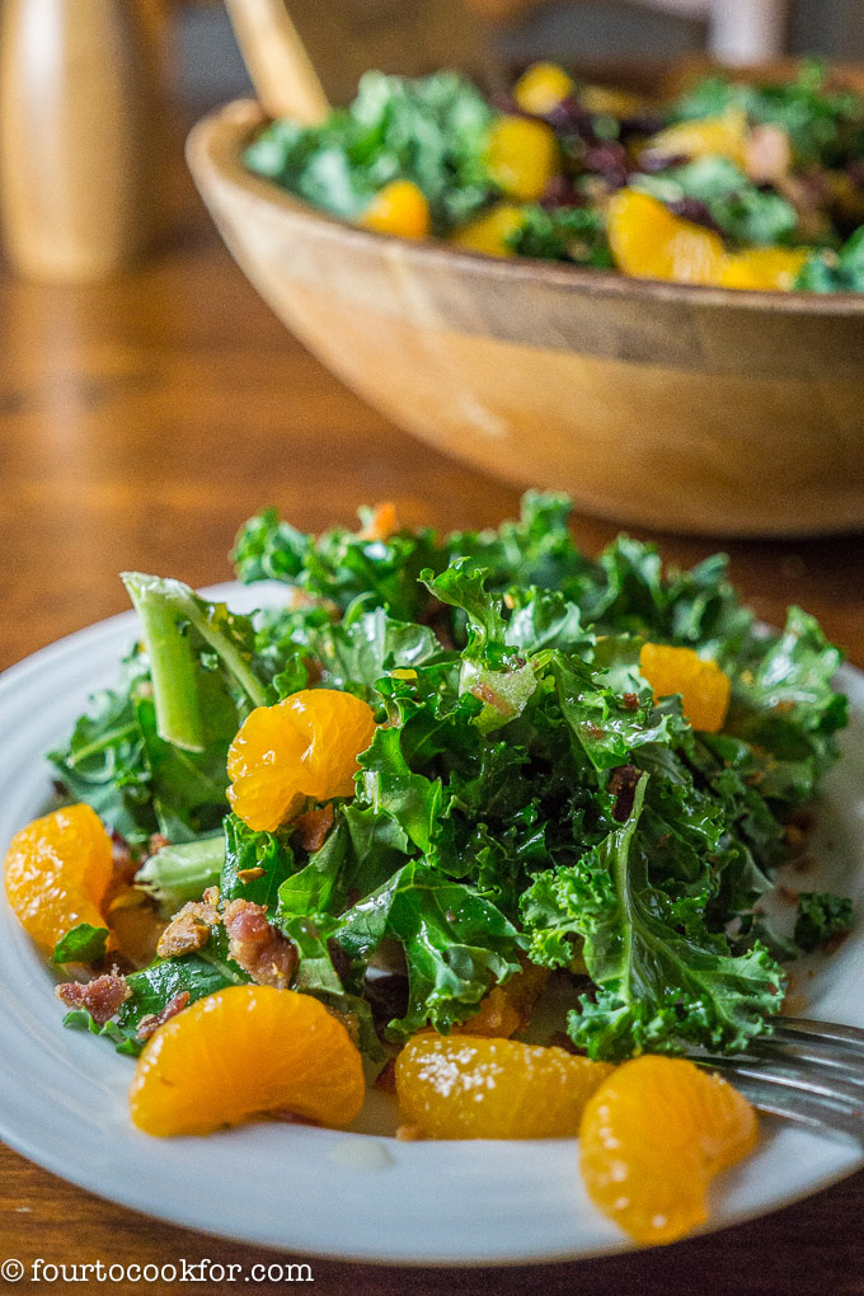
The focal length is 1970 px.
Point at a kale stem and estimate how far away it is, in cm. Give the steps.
Location: (183, 654)
Endpoints: (158, 577), (203, 749)
Apparent size = √((203 - 158)² + (749 - 577)²) = 178 px
True size ≈ 3.5 cm
Distance from the camera = focal length · true size / apparent size = 1970 · 3.5 / 178 = 38.7 cm
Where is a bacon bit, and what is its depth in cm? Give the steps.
Location: (259, 945)
Endpoints: (230, 902), (287, 985)
Apparent size = √((287 - 230)² + (985 - 902)²) = 101 px
True size ≈ 1.8 cm
Distance from the camera = focal length · true size / apparent size = 1970 · 1.8 / 101 = 35.1 cm
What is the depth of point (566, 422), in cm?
50.4
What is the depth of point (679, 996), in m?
0.333
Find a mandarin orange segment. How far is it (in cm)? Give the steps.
Location: (247, 1065)
Endpoints: (132, 1081), (357, 1050)
Apparent size = √((357 - 132)² + (1081 - 1050)²) = 227 px
True size ≈ 3.7 cm
Distance from the camera = focal length · true size / apparent size = 1970 · 3.7 / 227 = 32.1 cm
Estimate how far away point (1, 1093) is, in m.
0.320
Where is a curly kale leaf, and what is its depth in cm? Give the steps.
Location: (646, 954)
Endpoints: (544, 873), (746, 1042)
Apparent size = √((746 - 544)² + (1042 - 873)²) = 263 px
True size ≈ 4.5 cm
Distance from the camera = focal length · true size / apparent size = 1970 · 4.5 / 263 = 33.7 cm
